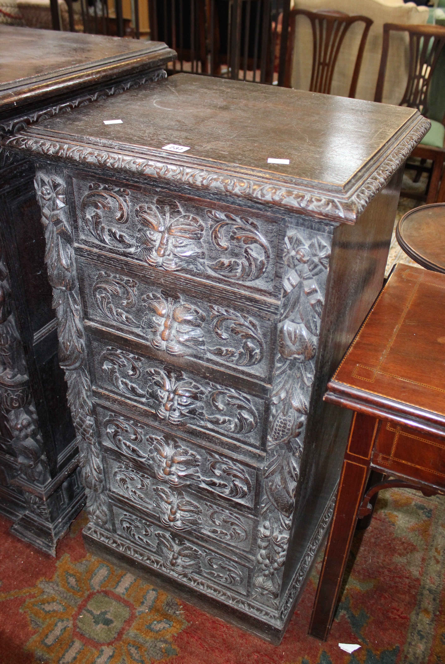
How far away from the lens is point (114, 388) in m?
1.33

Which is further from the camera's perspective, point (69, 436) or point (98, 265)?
point (69, 436)

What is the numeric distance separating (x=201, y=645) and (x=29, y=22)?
6020 mm

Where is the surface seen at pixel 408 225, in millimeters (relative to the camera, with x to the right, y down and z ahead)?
(614, -351, 1808)

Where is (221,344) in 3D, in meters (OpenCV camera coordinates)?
(0.00, 0.02, 1.09)

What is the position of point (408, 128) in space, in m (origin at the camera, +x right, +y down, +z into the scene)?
(0.38, -0.42, 1.13)

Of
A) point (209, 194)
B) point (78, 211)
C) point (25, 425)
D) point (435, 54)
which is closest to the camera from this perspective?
point (209, 194)

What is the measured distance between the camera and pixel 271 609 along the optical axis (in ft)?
4.63

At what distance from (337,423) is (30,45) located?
4.24ft

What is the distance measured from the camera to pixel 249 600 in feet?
4.70

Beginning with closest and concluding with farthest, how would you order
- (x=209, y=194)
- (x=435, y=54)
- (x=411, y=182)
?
(x=209, y=194), (x=435, y=54), (x=411, y=182)

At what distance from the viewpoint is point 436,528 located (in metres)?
1.75

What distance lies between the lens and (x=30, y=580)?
1.58 metres

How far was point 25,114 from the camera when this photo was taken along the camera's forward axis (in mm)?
1088

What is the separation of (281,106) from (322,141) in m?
0.26

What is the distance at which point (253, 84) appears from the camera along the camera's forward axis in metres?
1.39

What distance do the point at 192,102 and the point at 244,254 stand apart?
486mm

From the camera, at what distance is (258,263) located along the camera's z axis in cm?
95

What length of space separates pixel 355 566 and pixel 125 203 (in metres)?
1.26

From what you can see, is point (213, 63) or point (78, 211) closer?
point (78, 211)

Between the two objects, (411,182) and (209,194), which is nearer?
(209,194)

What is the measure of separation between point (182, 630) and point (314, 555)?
428mm

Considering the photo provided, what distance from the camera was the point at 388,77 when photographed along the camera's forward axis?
3.61 metres
